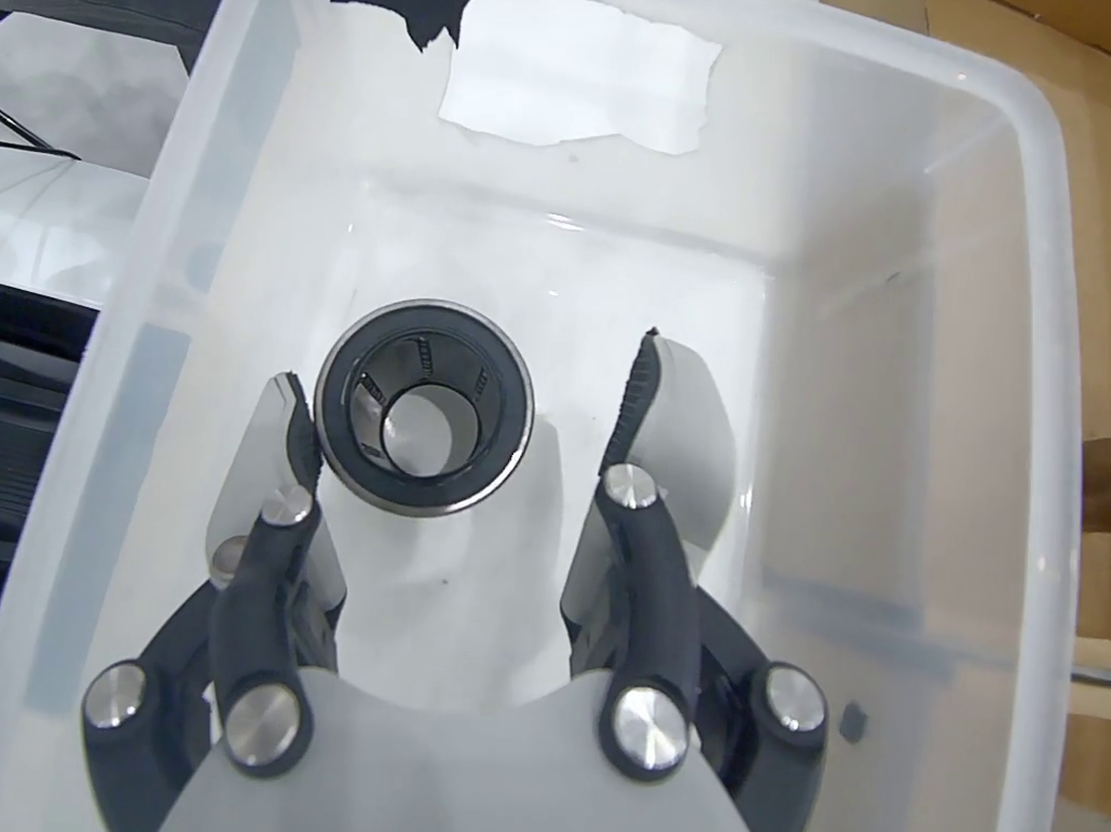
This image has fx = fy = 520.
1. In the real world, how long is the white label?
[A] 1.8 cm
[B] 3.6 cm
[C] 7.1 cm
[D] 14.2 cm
C
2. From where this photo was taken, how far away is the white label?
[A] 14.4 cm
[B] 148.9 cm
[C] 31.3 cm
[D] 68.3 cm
A
